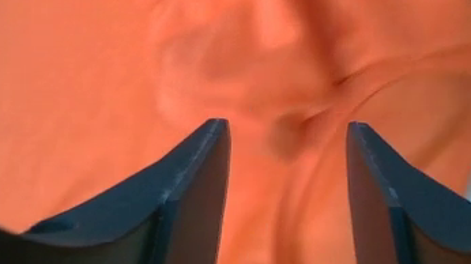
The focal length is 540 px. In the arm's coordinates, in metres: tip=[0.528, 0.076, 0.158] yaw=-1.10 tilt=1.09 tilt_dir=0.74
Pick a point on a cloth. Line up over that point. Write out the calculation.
Cloth: pixel (94, 3)
Where the gripper would land: (410, 140)
Error right in the image ≈ -0.232 m
Error up in the image ≈ 0.099 m
Image right, in the arm's axes = (cos(yaw), sin(yaw)) = (cos(-1.10), sin(-1.10)) = (0.454, -0.891)
Image up, in the arm's axes = (-sin(yaw), cos(yaw)) = (0.891, 0.454)
Move = error right × image right + error up × image up = -0.232 × (0.454, -0.891) + 0.099 × (0.891, 0.454) = (-0.017, 0.252) m
New position = tip + move = (0.528, 0.076) + (-0.017, 0.252) = (0.511, 0.328) m
Distance to move = √((-0.017)² + 0.252²) = 0.253 m
Lined up before moving (within 0.02 m)? 0.253 ≥ 0.02, so no
